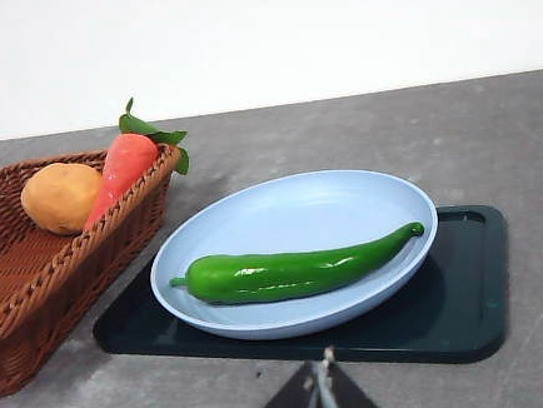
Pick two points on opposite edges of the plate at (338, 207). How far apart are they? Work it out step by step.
Actual size ≈ 18.6 cm
Edges: (157, 301), (434, 209)
Size in the image = √((434 − 157)² + (301 − 209)²) = 292 px
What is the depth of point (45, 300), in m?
0.324
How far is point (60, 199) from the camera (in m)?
0.460
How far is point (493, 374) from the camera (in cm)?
28.4
